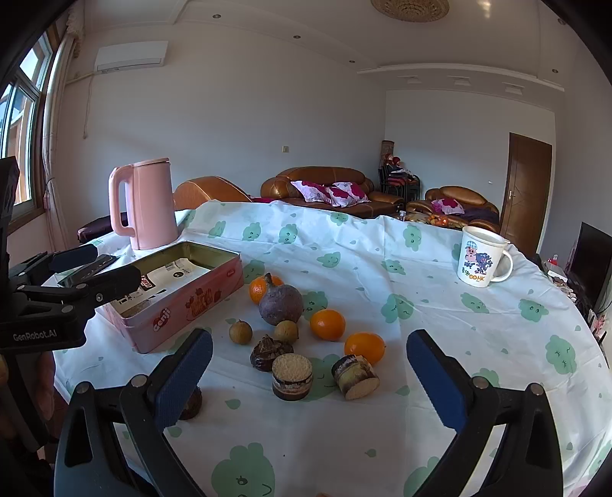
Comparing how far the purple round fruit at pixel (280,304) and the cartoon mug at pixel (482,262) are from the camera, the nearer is the purple round fruit.
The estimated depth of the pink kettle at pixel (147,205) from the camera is 44cm.
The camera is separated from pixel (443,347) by 23cm.
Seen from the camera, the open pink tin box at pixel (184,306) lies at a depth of 25cm.
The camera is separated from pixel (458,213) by 290cm.
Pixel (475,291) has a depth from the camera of 35cm.
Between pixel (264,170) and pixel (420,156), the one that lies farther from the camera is pixel (420,156).
